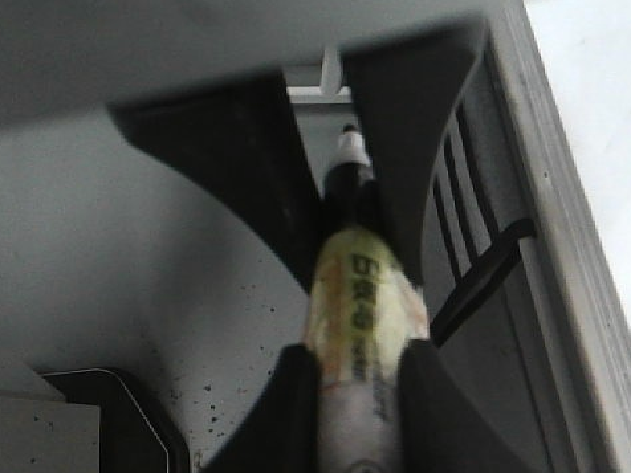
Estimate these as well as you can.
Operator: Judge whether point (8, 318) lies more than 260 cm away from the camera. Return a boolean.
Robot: false
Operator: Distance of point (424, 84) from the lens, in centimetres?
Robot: 10.2 cm
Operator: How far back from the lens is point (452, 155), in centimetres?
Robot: 49.1 cm
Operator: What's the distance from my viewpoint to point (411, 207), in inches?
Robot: 5.0 in
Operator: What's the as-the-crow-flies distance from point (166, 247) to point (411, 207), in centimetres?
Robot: 108.1 cm
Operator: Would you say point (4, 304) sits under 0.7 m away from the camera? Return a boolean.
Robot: false
